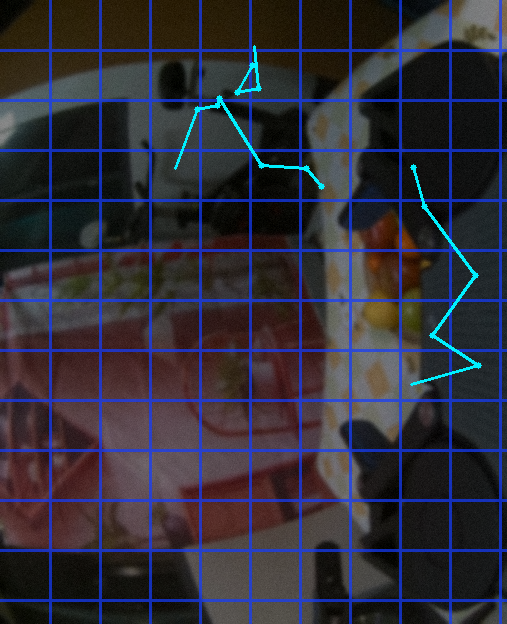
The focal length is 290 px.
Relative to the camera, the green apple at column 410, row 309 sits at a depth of 281 mm.
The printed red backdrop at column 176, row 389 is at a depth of 950 mm.
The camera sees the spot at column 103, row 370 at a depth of 914 mm.
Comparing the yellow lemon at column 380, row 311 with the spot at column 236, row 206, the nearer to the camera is the yellow lemon at column 380, row 311.
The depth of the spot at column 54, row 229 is 1499 mm.
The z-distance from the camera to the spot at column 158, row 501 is 745 mm.
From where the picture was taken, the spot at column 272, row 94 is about 1043 mm away.
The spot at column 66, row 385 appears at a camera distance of 843 mm.
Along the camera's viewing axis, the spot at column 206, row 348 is 1055 mm out.
